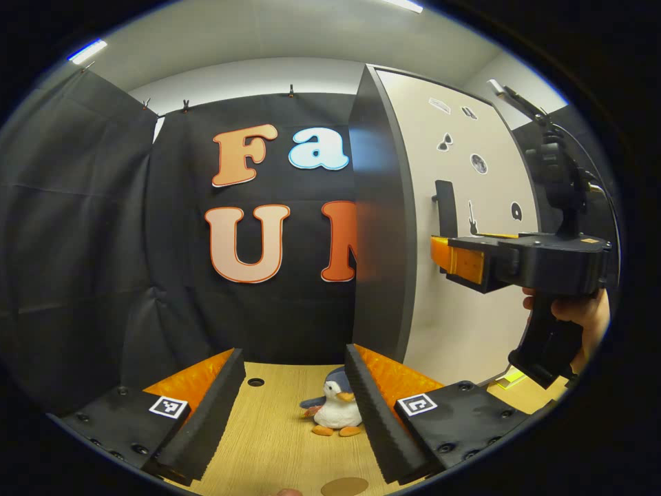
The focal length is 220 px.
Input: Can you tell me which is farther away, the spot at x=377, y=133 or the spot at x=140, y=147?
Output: the spot at x=140, y=147
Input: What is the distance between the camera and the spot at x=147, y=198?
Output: I'd estimate 64.2 cm.
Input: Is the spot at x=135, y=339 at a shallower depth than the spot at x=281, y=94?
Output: yes
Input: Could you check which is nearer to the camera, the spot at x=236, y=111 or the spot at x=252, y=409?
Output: I'd say the spot at x=252, y=409.
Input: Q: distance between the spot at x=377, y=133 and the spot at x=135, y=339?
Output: Somewhere around 100.1 cm.
